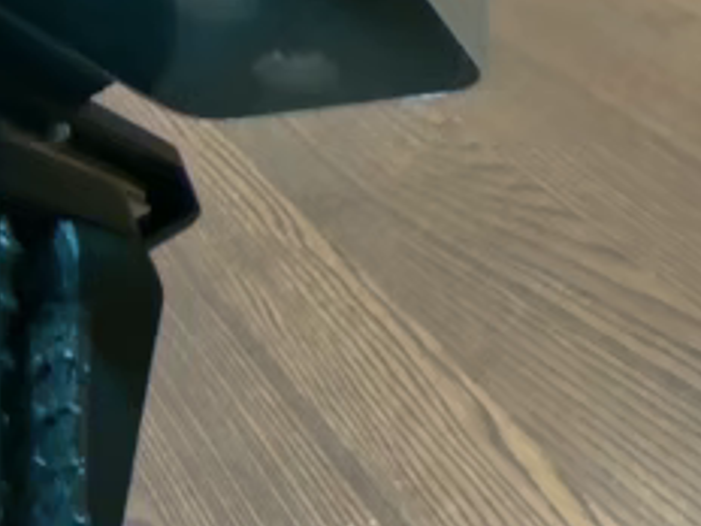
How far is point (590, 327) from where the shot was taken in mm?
521

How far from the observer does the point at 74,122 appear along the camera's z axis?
15.0cm

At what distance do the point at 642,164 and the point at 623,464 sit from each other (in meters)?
0.226

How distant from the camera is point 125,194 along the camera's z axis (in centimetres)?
15.1

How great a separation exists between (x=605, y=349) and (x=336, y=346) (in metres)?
0.149

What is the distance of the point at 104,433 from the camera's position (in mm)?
128

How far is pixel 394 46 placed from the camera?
0.366 feet

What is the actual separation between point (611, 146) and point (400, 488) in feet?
0.913

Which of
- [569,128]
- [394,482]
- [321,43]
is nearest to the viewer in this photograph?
[321,43]

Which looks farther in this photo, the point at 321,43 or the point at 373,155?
the point at 373,155

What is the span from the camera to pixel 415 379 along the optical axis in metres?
0.525

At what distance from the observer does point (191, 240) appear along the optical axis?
2.135ft

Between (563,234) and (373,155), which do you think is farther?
(373,155)

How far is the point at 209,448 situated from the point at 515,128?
0.960 ft

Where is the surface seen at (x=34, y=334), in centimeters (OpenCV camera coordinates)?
(-3.7, 0.9, 12.9)

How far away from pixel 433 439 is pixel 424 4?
0.411m

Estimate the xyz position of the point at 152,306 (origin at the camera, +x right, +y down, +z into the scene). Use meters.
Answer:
(-0.026, 0.006, 0.143)

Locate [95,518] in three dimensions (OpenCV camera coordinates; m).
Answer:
(-0.029, 0.030, 0.122)

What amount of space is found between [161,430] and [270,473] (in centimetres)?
7.1

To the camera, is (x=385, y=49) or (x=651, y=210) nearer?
(x=385, y=49)

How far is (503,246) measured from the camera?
22.91 inches

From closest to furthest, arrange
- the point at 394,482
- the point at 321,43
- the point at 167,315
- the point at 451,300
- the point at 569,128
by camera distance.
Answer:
the point at 321,43
the point at 394,482
the point at 451,300
the point at 167,315
the point at 569,128

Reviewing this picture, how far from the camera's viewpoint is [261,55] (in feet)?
0.383
